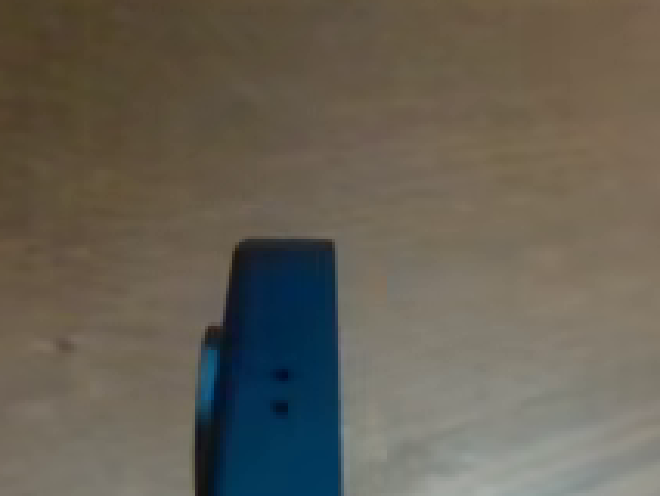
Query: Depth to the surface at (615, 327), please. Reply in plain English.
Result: In camera coordinates, the surface at (615, 327) has a depth of 10.0 inches.
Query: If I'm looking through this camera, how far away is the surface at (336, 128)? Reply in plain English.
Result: The estimated depth of the surface at (336, 128) from the camera is 7.6 inches.
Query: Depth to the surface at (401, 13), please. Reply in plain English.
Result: The range from the camera to the surface at (401, 13) is 7.9 inches.
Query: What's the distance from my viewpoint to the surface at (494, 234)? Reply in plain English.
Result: The surface at (494, 234) has a depth from the camera of 8.8 inches.
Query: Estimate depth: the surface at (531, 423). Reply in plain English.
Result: The surface at (531, 423) has a depth from the camera of 9.3 inches.
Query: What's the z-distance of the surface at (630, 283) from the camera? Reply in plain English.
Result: The estimated depth of the surface at (630, 283) from the camera is 10.1 inches.
